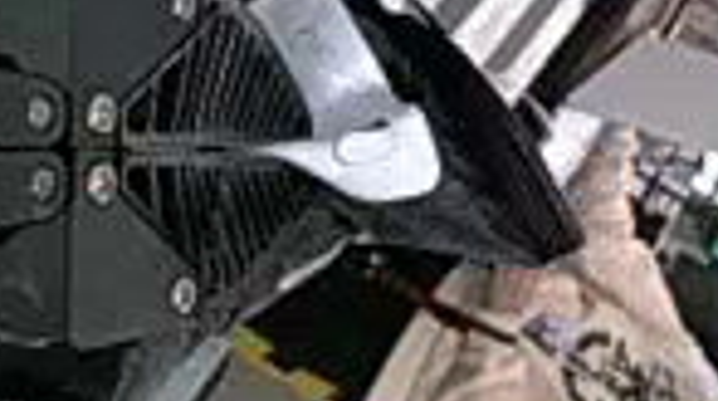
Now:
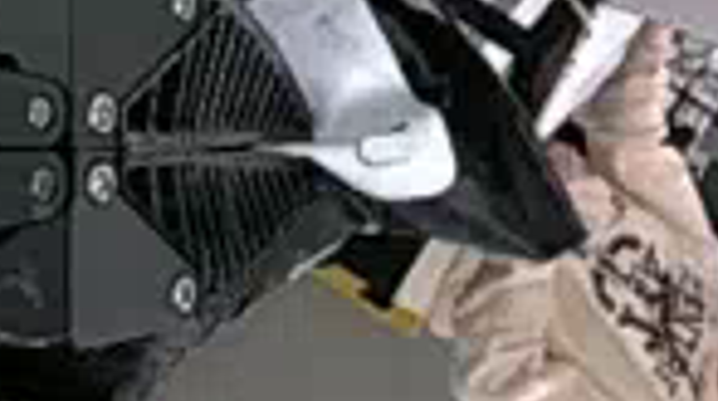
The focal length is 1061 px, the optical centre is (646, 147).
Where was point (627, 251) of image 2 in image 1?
[597, 348]
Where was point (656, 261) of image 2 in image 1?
[626, 356]
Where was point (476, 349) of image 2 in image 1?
out of view
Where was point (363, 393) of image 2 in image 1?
out of view
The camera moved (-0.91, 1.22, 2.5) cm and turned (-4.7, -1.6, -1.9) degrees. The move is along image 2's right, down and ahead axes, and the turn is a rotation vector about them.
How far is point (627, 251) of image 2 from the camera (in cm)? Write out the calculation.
Same point in image 1: (597, 348)
Lens distortion: small
With the camera's turn undone = (597, 348) rotated by (4.7, 1.6, 1.9) degrees = (622, 258)
Disparity in y = 258 - 251 = 7 px, too small to triangulate
Estimated depth ≈ 168.2 cm
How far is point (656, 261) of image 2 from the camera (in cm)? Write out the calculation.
Same point in image 1: (626, 356)
Lens distortion: small
With the camera's turn undone = (626, 356) rotated by (4.7, 1.6, 1.9) degrees = (650, 267)
Disparity in x = 650 - 656 = -6 px, too small to triangulate
Estimated depth ≈ 169.4 cm
